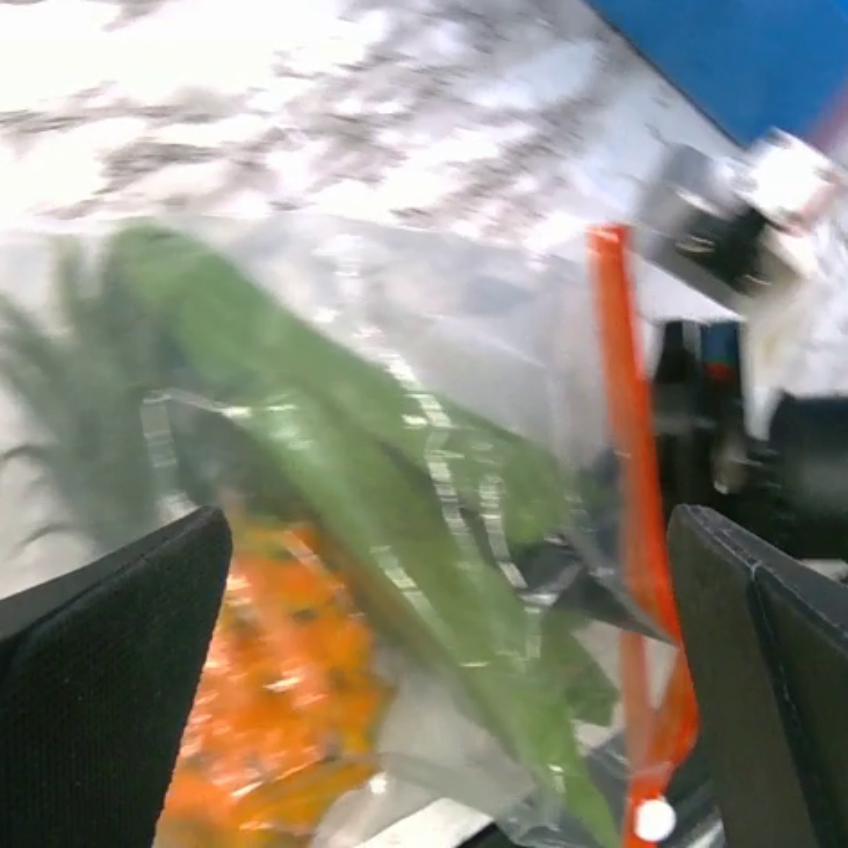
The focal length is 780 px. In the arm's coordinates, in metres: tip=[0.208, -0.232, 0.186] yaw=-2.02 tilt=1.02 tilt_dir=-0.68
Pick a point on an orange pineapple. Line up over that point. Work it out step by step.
Orange pineapple: pixel (272, 686)
Where the gripper would land: (332, 514)
Offset right in the picture: about -0.021 m
Offset up in the picture: about -0.049 m
Picture right, in the arm's axes = (cos(yaw), sin(yaw)) = (cos(-2.02), sin(-2.02)) = (-0.434, -0.901)
Picture up, in the arm's axes = (-sin(yaw), cos(yaw)) = (0.901, -0.434)
Move = offset right * picture right + offset up * picture up = -0.021 * (-0.434, -0.901) + (-0.049) * (0.901, -0.434) = (-0.035, 0.040) m
Target = tip + move = (0.208, -0.232) + (-0.035, 0.040) = (0.173, -0.192) m
Length of the move = sqrt((-0.035)^2 + 0.040^2) = 0.053 m
Lined up before moving (within 0.02 m)? 0.053 >= 0.02, so no
